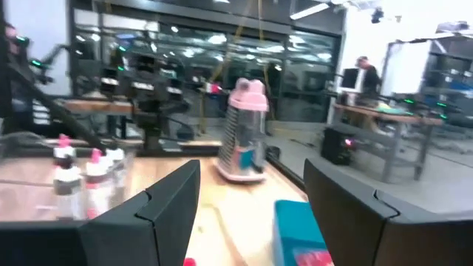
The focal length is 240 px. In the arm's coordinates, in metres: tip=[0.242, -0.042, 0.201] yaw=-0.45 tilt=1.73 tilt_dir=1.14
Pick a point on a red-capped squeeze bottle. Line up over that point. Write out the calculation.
Red-capped squeeze bottle: pixel (99, 185)
Spot straight below the gripper: below the picture
Gap right in the picture ≈ -0.227 m
Gap up in the picture ≈ 0.263 m
Picture right, in the arm's axes = (cos(yaw), sin(yaw)) = (cos(-0.45), sin(-0.45)) = (0.900, -0.435)
Picture up, in the arm's axes = (-sin(yaw), cos(yaw)) = (0.435, 0.900)
Move = gap right × picture right + gap up × picture up = -0.227 × (0.900, -0.435) + 0.263 × (0.435, 0.900) = (-0.090, 0.335) m
New position = tip + move = (0.242, -0.042) + (-0.090, 0.335) = (0.152, 0.293) m
Distance to move = √((-0.090)² + 0.335²) = 0.347 m
Lined up to begin with (within 0.02 m)? 0.347 ≥ 0.02, so no
